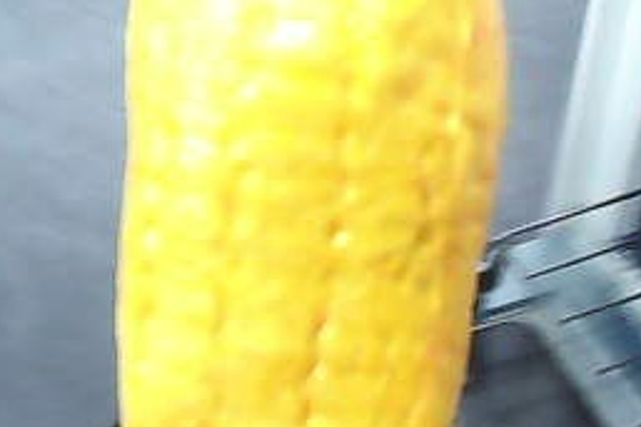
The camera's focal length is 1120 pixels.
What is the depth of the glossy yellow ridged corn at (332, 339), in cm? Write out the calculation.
True span ≈ 3.3 cm
Edge pixels: (116, 331), (468, 345)
Apparent span = √((468 - 116)² + (345 - 331)²) = 352 px
Depth = focal length × true span / apparent span = 1120 × 3.3 / 352 = 10.5 cm
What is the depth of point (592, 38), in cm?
38.6
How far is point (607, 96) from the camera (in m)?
0.394
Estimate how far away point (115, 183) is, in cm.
53.3
